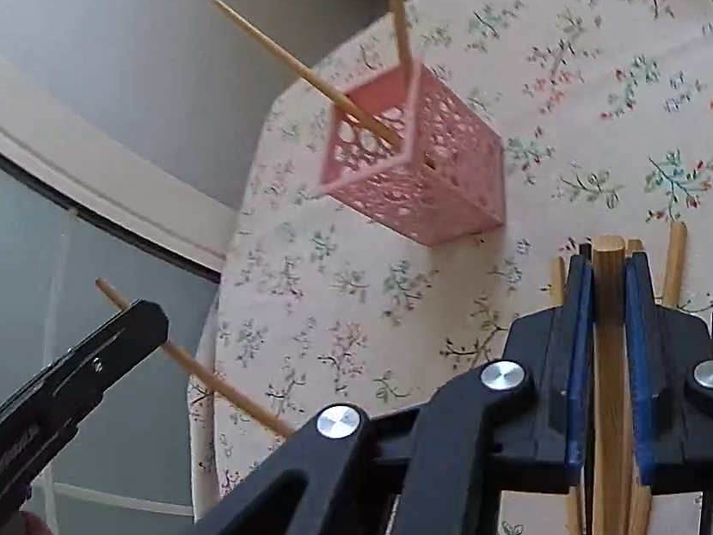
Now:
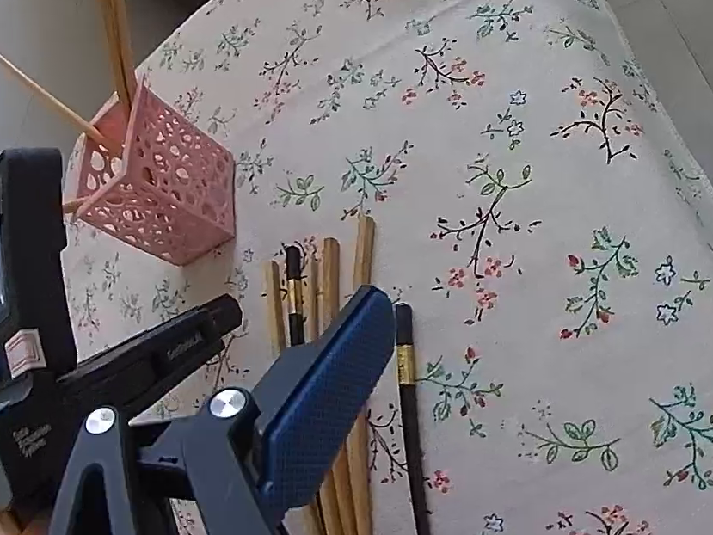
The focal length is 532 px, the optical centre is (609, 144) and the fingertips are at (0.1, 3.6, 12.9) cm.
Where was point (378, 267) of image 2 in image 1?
[690, 273]
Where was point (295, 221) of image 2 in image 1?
[587, 217]
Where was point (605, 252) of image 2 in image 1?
out of view
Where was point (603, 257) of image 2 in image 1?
out of view
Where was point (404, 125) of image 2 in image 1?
out of view
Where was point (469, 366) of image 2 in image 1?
out of view
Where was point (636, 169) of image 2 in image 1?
out of view
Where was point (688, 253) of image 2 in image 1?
out of view
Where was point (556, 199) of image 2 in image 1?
out of view
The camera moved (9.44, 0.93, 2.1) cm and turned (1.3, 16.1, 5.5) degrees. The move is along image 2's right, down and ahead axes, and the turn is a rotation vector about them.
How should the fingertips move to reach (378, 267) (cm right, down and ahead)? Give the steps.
Match in image 1: (690, 273)
Lens distortion: too large to triangulate
Depth by eye ≈ 25.8 cm
Right of the camera ≈ -12.3 cm
Down from the camera ≈ 6.5 cm
Offset = (right, down, depth) - fingertips = (-12.3, 6.5, 25.8) - (0.1, 3.6, 12.9) = (-12.4, 2.9, 12.9) cm
If I closed now, would that point be between the fingertips? no
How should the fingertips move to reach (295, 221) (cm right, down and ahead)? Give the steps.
Match in image 1: (587, 217)
Lens distortion: too large to triangulate
Depth by eye ≈ 27.9 cm
Right of the camera ≈ -19.0 cm
Down from the camera ≈ 4.7 cm
Offset = (right, down, depth) - fingertips = (-19.0, 4.7, 27.9) - (0.1, 3.6, 12.9) = (-19.1, 1.1, 15.0) cm
If I closed now, would that point be between the fingertips? no
